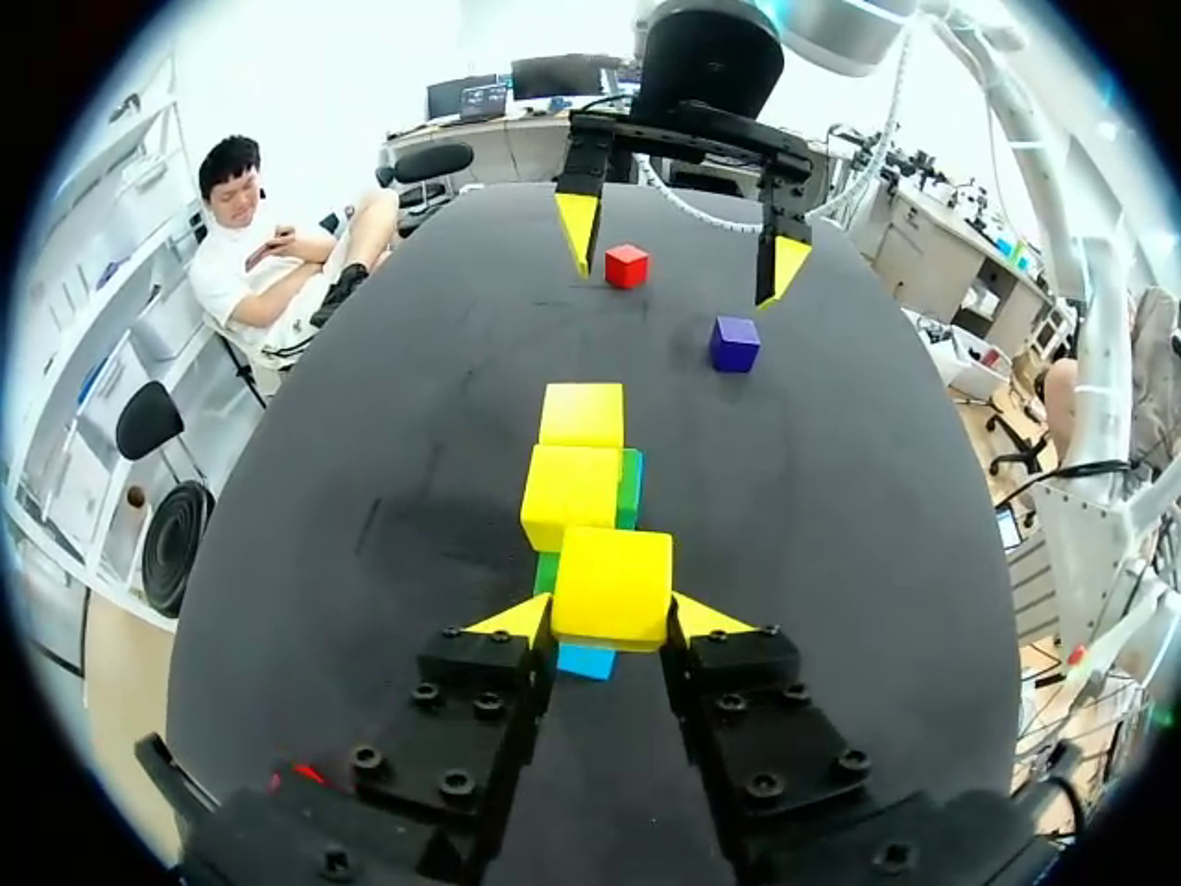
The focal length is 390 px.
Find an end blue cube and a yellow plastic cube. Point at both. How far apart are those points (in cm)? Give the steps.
End blue cube: at (735, 342), depth: about 26.5 cm
Yellow plastic cube: at (580, 414), depth: about 14.6 cm
Difference in the image plane: about 12.2 cm
Depth difference = 26.5 - 14.6 = 11.9 cm
Straight-line distance = sqrt(difference in the image plane^2 + depth difference^2) = sqrt(12.2^2 + 11.9^2) = 17.0 cm
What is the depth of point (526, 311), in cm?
32.8
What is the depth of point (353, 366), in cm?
29.0
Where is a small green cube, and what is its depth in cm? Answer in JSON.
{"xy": [633, 460], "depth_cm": 17.1}
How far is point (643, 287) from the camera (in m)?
0.35
